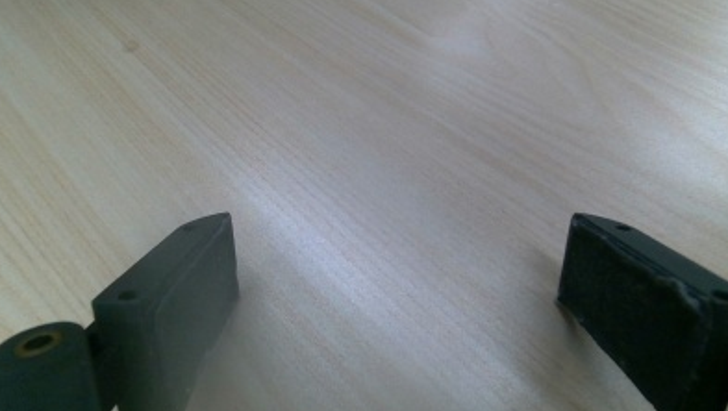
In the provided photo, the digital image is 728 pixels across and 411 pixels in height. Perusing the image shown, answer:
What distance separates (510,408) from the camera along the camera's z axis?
90 millimetres

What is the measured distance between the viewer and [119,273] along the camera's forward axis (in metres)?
0.10

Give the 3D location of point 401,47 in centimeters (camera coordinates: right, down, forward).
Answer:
(1.4, -5.8, 14.7)

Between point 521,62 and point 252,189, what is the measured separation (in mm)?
103

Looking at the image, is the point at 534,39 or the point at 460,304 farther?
the point at 534,39

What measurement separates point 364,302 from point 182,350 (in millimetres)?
46

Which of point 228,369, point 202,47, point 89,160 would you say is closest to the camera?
point 228,369

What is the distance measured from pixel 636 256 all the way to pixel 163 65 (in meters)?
0.15

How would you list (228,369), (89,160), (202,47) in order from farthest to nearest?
(202,47)
(89,160)
(228,369)

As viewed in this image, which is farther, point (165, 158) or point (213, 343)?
point (165, 158)

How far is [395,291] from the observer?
0.10m

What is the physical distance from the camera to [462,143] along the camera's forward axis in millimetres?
126

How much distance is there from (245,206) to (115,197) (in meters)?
0.04

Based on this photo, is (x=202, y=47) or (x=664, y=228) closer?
(x=664, y=228)

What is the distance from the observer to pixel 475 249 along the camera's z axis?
0.11m

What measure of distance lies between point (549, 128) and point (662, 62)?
0.183ft

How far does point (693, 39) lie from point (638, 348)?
0.14 m

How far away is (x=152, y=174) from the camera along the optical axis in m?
0.12

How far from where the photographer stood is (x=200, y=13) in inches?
6.17

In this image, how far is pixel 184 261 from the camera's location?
0.07 meters

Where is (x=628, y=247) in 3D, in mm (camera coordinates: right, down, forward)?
(48, 8, 72)

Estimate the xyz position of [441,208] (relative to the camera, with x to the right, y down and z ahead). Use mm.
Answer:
(22, 1, 115)

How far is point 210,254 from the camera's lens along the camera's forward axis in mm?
77
